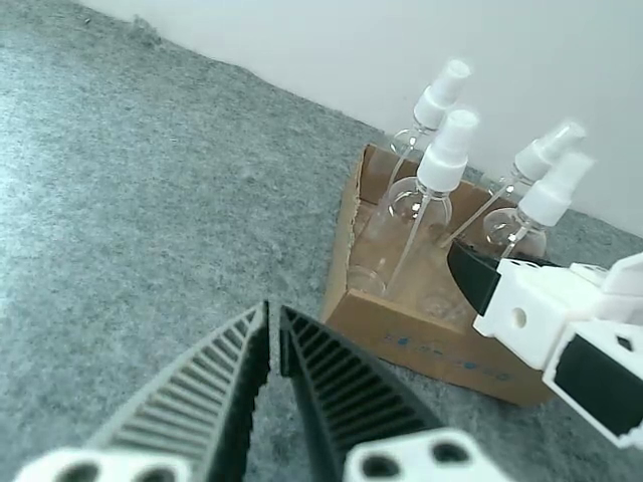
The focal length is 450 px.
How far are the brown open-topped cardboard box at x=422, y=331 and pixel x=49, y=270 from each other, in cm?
22.4 cm.
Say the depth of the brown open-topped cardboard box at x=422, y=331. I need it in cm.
27.0 cm.
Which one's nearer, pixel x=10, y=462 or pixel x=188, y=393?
Pixel x=188, y=393.
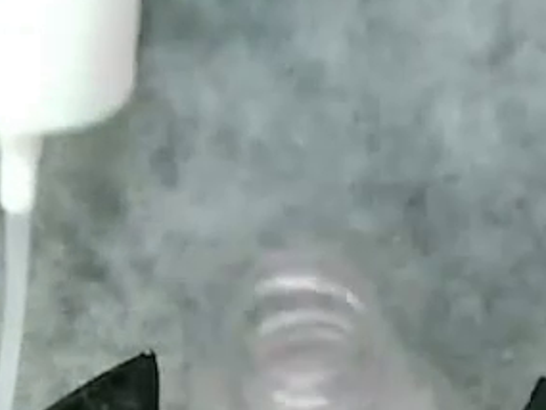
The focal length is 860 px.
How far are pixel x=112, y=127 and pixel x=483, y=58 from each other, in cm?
4.7 cm.
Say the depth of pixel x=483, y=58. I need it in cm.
10.1 cm.
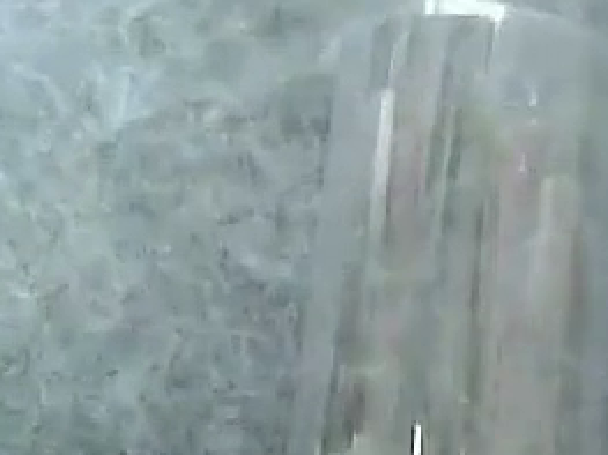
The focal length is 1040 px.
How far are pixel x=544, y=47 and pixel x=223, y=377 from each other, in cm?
7.7 cm.
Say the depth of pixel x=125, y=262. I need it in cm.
17.6 cm.
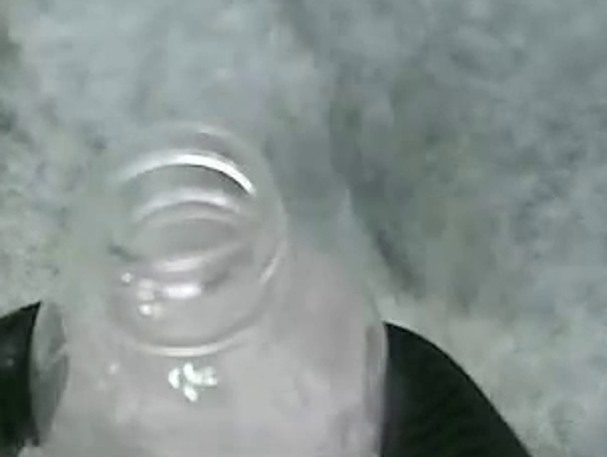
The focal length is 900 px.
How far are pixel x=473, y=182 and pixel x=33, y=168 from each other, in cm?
6.5 cm.
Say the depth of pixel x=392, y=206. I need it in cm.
13.6 cm.
